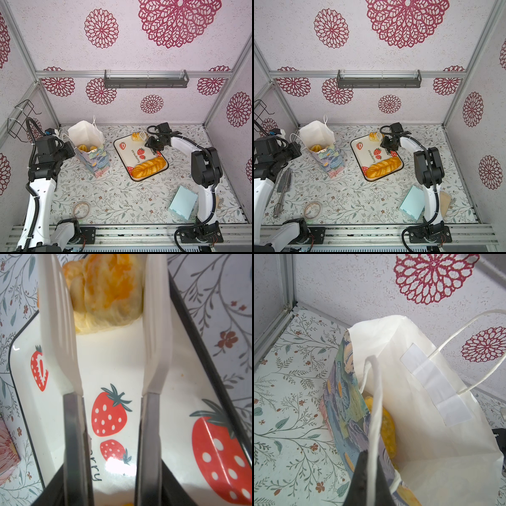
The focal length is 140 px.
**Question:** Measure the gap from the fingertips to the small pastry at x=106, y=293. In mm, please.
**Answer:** about 111 mm

